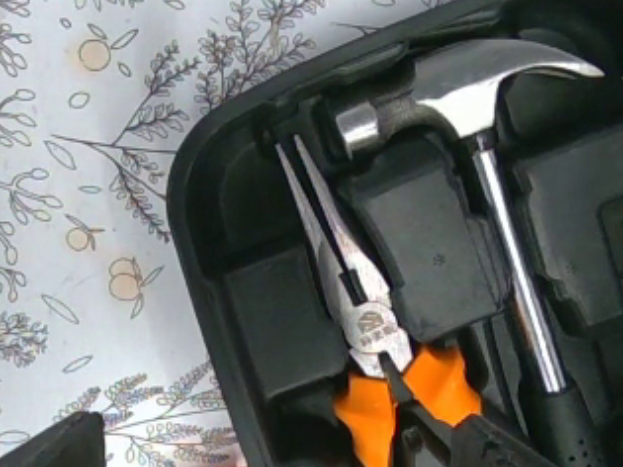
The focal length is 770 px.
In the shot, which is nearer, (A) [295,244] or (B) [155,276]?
(A) [295,244]

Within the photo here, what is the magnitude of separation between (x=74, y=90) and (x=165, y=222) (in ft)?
0.153

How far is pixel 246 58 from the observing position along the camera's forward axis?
0.770 ft

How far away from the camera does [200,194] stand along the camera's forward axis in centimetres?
21.6

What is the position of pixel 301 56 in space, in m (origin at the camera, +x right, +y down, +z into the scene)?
(-0.003, -0.052, 0.236)

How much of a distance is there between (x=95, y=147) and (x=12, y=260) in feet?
0.143

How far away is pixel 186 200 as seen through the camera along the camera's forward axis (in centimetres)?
20.7

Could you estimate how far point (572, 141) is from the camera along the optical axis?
21.7 centimetres

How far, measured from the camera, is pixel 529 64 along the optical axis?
214 millimetres

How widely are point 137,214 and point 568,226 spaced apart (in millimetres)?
127

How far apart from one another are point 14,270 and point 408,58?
13.3 cm

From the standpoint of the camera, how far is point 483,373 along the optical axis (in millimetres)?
236

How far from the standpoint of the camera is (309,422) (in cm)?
22.7

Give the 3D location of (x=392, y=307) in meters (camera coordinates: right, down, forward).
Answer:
(0.023, 0.022, 0.222)

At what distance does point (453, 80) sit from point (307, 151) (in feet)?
0.144

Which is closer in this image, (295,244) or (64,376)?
(295,244)

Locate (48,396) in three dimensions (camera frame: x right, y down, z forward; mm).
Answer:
(-85, 52, 241)

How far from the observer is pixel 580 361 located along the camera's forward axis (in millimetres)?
240

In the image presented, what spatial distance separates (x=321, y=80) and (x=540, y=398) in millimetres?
115

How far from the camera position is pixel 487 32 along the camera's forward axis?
216mm
